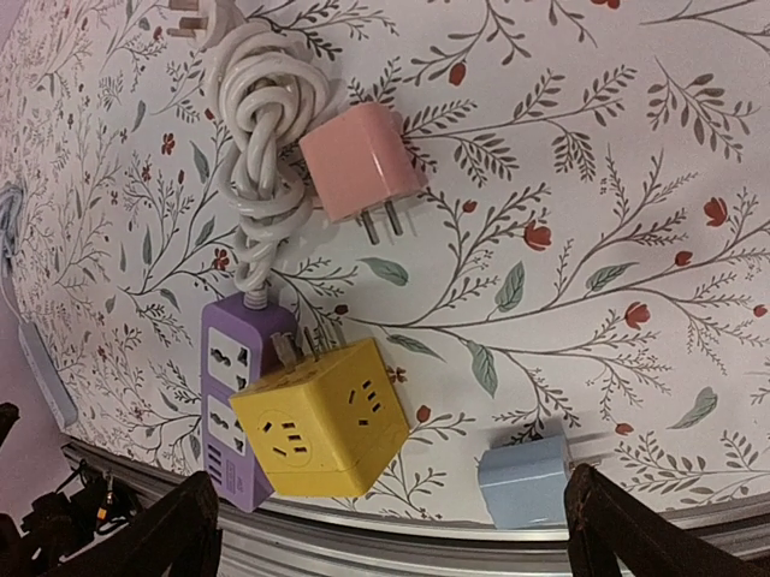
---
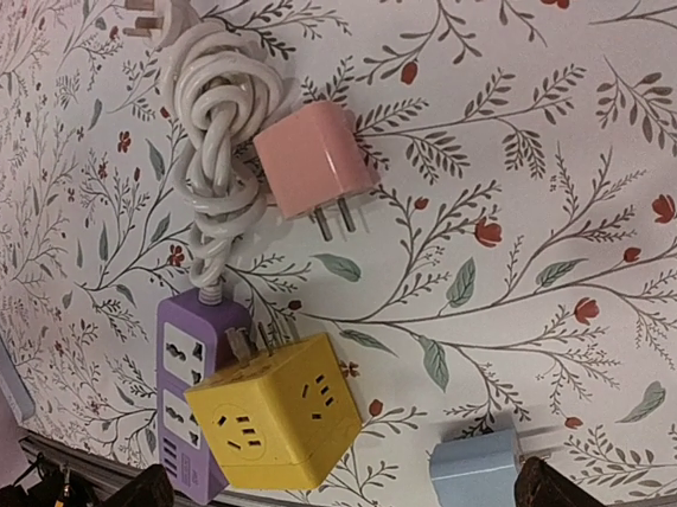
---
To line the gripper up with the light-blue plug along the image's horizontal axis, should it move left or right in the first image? right
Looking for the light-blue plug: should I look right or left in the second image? right
